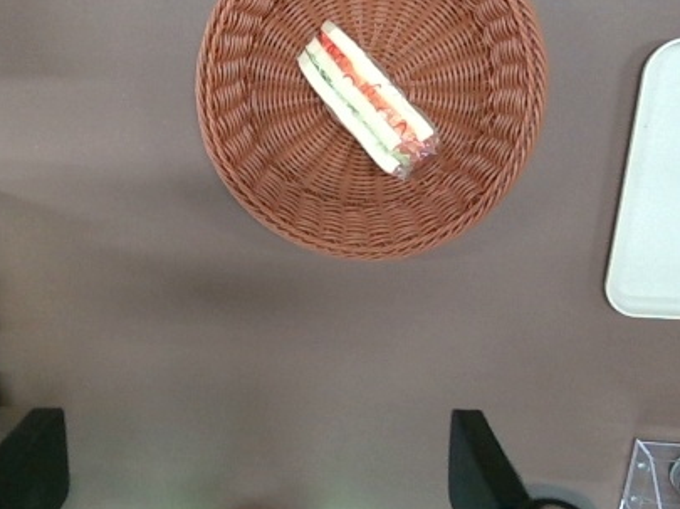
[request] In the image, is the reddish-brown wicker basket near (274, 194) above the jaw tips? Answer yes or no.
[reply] Yes
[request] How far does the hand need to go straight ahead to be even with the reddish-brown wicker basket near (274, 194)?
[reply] 17in
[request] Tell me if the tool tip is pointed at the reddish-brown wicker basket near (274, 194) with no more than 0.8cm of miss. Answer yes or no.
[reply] No
